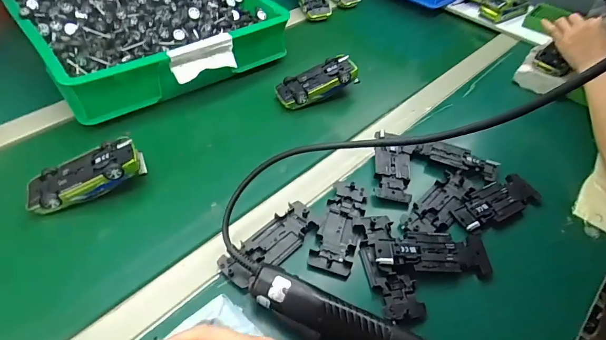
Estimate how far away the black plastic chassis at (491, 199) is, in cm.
50.7
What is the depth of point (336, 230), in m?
0.470
